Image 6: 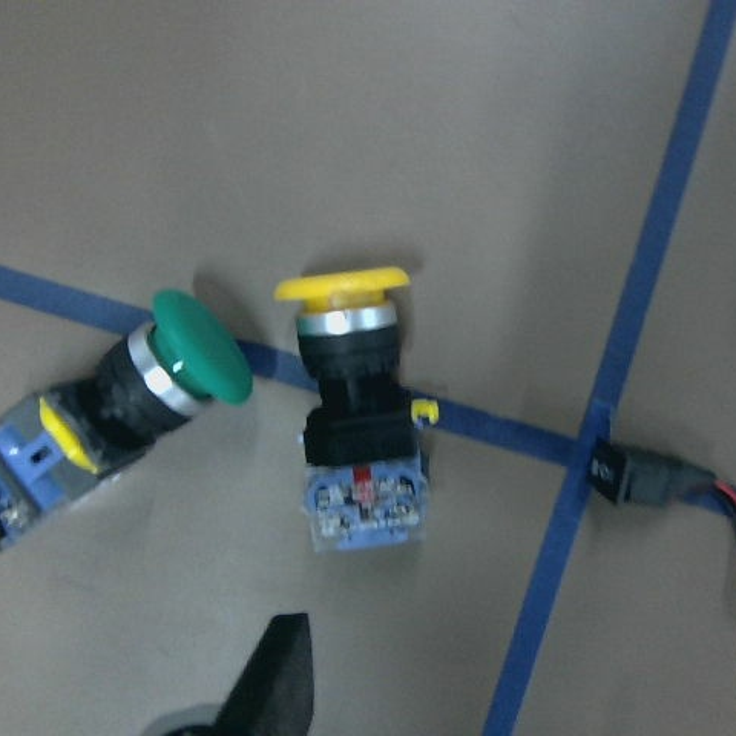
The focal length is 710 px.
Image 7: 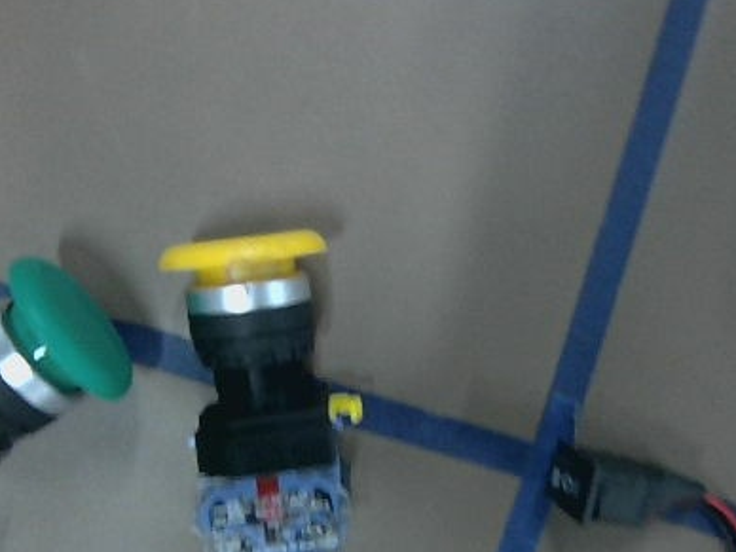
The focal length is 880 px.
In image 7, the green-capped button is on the left.
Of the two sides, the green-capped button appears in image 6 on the left.
